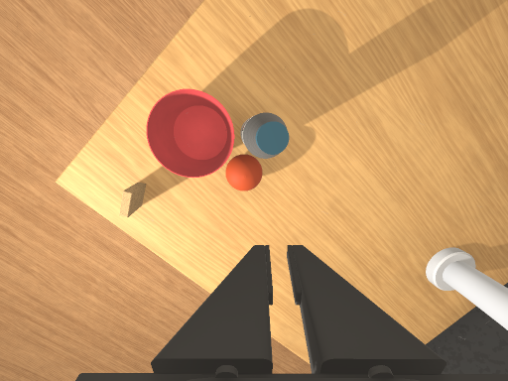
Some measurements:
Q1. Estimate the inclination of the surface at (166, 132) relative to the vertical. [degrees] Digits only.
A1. 10

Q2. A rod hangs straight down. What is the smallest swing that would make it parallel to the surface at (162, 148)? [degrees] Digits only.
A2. 6

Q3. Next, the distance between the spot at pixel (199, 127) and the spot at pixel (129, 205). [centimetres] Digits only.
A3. 15.4

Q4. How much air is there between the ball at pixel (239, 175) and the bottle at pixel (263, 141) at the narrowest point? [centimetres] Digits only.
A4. 0.8

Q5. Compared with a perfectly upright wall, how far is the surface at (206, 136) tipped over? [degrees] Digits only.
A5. 90

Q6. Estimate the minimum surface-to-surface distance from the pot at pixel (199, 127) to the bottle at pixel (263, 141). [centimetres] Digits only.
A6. 1.0

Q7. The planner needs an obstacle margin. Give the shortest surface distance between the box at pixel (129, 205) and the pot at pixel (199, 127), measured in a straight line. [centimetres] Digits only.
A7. 7.1

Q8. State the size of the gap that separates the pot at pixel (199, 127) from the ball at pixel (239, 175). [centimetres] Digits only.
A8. 1.1

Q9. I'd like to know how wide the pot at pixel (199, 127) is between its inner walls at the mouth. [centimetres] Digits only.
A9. 10.2

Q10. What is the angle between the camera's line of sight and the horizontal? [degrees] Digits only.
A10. 73

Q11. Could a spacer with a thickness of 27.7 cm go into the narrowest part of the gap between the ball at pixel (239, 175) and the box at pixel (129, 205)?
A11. nope

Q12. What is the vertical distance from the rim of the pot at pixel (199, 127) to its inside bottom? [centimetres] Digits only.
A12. 8.2

